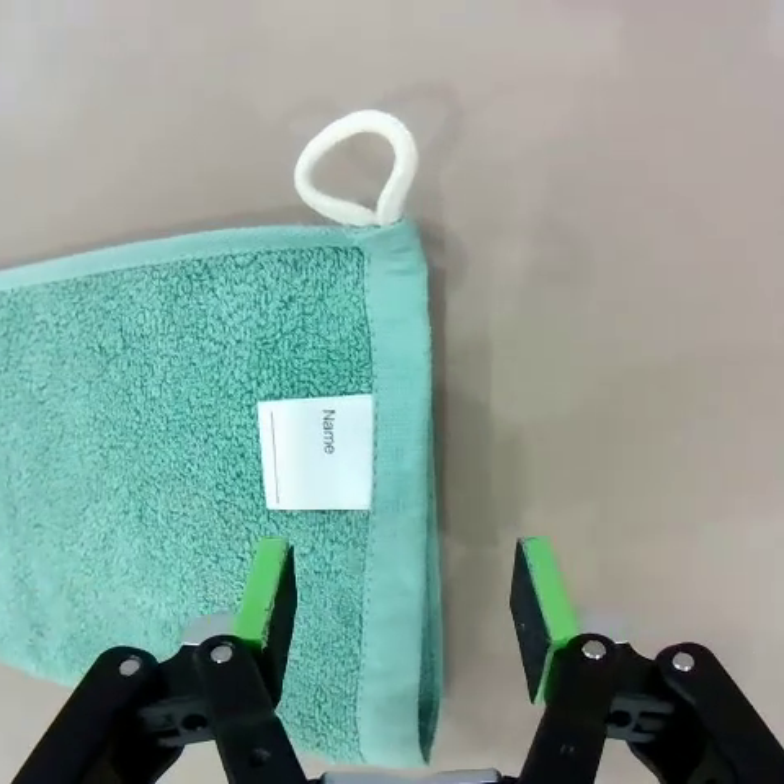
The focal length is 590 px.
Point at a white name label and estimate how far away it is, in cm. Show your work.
Location: (319, 453)
Edge pixels: (316, 399), (316, 510)
Apparent span = 510 − 399 = 111 px
Actual span ≈ 3.3 cm
Distance from the camera = focal length × actual span ÷ apparent span = 590 × 3.3 ÷ 111 = 17.5 cm
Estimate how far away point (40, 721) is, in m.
0.24
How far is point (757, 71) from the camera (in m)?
0.13
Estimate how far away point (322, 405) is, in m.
0.17
